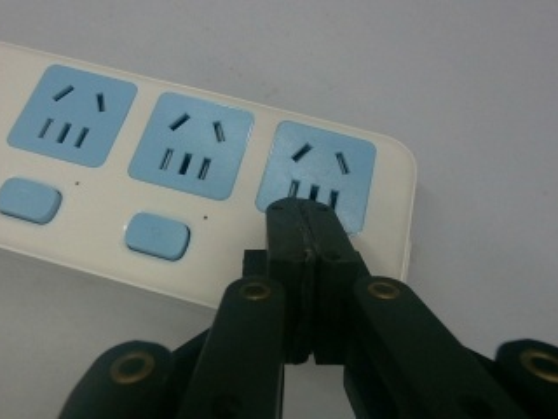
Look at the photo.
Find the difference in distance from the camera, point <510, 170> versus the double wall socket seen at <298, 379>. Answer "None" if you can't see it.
None

Is point <450, 177> less than 400 mm from the camera?
Yes.

Do you have the power strip in sight?
Yes.

Please compute the straight-line distance between point <210, 213> and the end socket seen at <316, 166>. Answer "None" if you can't see it.
Around 37 mm.

